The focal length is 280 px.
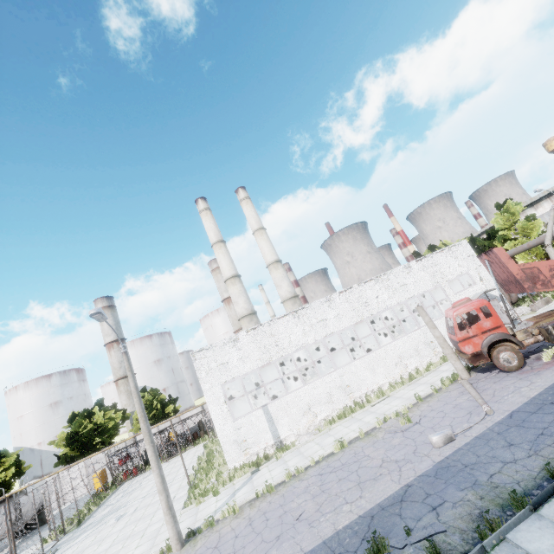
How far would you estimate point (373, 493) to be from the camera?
30.8 ft

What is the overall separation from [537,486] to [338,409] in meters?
12.3

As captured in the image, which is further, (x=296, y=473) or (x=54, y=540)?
(x=54, y=540)

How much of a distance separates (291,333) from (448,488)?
13310mm

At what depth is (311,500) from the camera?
1062 cm

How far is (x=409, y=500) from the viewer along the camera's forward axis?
8.34m

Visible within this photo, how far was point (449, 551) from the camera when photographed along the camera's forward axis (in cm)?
623

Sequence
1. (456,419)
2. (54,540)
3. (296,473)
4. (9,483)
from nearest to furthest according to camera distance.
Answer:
(456,419), (296,473), (54,540), (9,483)

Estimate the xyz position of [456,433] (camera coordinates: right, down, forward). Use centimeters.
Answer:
(674, 587, 1040)

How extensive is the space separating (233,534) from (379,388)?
506 inches

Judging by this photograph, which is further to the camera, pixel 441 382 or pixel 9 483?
pixel 9 483

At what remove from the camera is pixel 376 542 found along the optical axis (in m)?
7.37

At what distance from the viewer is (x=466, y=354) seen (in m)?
14.8

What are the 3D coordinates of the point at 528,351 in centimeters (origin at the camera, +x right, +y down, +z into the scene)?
(1415, 416, 1559)

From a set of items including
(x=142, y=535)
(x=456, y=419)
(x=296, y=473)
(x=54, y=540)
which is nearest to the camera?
(x=456, y=419)

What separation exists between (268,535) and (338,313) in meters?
14.5

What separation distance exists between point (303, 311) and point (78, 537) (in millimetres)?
21519

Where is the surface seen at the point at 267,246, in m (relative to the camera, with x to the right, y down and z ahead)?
(-1.44, -4.87, 43.91)

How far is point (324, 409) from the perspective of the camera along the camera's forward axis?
19250mm

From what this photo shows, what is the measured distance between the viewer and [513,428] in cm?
946

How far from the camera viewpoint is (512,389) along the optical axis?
1220cm

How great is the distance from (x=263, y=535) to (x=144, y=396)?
35786 millimetres

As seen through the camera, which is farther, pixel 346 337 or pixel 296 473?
pixel 346 337
